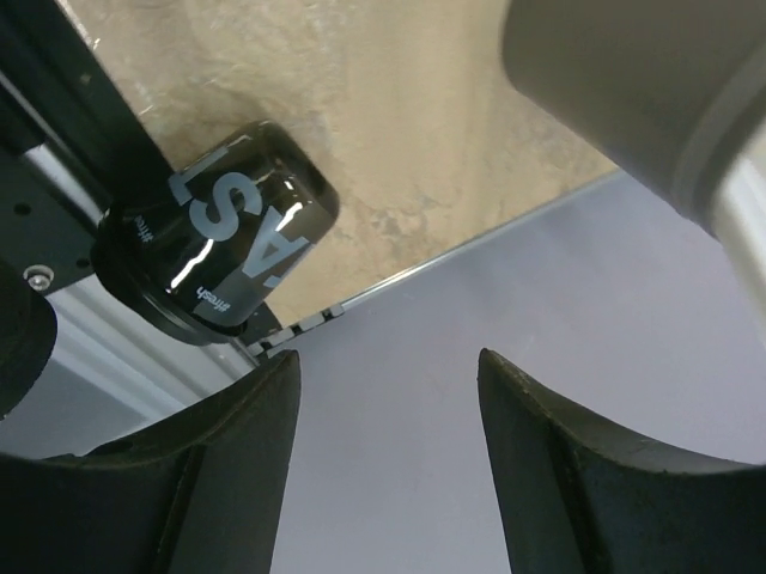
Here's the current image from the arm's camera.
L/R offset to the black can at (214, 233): left: 8.0 cm
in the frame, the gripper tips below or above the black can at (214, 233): below
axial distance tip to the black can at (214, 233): 7.6 cm
